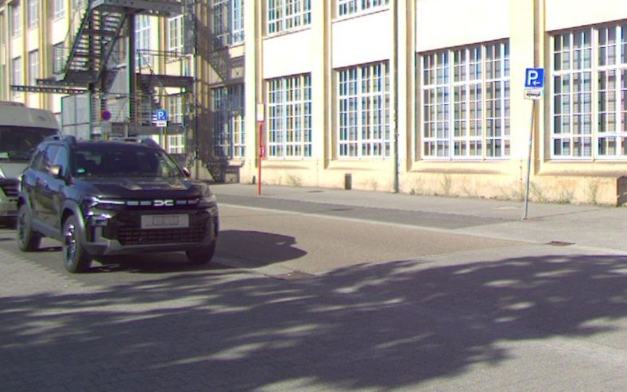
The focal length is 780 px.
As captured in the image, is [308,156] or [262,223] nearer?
[262,223]

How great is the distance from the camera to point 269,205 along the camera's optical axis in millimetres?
21306

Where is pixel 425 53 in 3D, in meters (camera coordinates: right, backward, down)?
(3.82, -26.45, -4.67)

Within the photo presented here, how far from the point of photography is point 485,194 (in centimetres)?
2267

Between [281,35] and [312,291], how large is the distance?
27.7 metres

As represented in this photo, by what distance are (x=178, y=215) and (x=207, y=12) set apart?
1307 inches

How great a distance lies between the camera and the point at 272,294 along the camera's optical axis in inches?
335

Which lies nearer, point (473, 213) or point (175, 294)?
point (175, 294)

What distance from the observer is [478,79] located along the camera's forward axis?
2390 cm

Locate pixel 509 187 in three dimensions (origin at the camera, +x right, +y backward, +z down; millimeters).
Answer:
(5698, -22191, -225)

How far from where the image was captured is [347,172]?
99.6 ft

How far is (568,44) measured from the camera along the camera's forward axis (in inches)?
821

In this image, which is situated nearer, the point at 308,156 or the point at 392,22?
the point at 392,22

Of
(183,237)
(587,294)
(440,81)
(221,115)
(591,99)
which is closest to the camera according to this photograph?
(587,294)

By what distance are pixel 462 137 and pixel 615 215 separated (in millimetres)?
9601

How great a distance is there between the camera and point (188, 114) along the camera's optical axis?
147 ft

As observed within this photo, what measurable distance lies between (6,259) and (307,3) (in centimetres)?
2288

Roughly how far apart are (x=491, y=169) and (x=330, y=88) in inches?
425

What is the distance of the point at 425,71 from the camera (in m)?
26.5

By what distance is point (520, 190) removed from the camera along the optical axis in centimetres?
2168

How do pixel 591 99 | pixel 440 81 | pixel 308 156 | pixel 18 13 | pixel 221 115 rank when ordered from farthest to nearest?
1. pixel 18 13
2. pixel 221 115
3. pixel 308 156
4. pixel 440 81
5. pixel 591 99

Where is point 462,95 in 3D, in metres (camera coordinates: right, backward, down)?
(4.80, -24.68, -3.12)

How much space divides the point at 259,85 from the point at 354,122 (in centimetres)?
776
